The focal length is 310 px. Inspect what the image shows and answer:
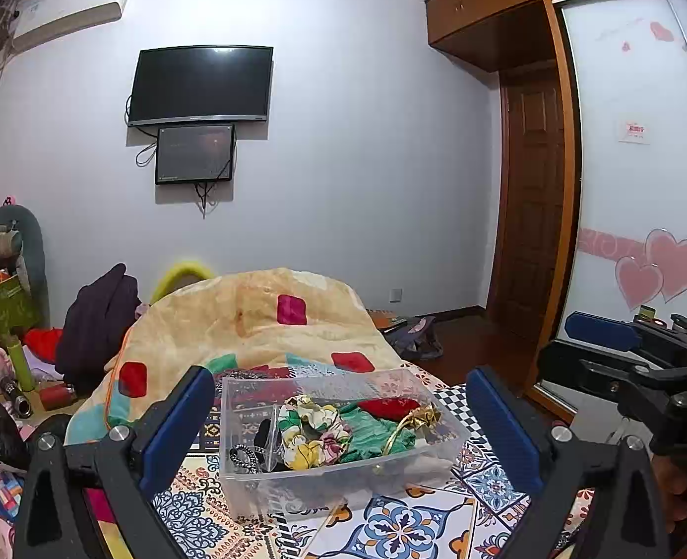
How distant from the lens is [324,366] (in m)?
0.639

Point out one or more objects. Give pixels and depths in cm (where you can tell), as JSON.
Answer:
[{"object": "patterned bed cover", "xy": [406, 527], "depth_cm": 22.6}, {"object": "wardrobe door", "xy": [638, 208]}, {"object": "yellow quilt", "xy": [262, 318], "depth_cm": 78.7}, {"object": "gold ribbon bag", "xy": [417, 415], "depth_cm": 30.4}, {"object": "clear plastic box", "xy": [262, 487]}, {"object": "floral scrunchie", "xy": [311, 431], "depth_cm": 27.9}]

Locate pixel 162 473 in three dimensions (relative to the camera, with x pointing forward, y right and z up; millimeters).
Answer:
(60, -50, -53)

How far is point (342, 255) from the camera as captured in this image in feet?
5.892

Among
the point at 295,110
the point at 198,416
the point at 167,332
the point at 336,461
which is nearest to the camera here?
the point at 198,416

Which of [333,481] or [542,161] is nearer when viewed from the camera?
[333,481]

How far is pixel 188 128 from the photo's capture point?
3.964ft

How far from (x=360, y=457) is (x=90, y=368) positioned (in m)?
0.762

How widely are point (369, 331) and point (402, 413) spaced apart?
0.572 m

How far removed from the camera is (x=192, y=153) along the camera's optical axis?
4.110 ft

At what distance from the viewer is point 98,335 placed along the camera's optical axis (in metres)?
0.617

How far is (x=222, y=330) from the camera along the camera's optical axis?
0.732 meters

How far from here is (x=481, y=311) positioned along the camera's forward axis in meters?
2.372

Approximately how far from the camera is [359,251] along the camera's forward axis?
1.832 metres

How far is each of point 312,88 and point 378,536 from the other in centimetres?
181.0

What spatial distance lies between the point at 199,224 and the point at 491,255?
6.871ft

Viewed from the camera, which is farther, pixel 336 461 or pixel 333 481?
pixel 336 461

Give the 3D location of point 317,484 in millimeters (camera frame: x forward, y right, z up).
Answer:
(231, -23, -186)
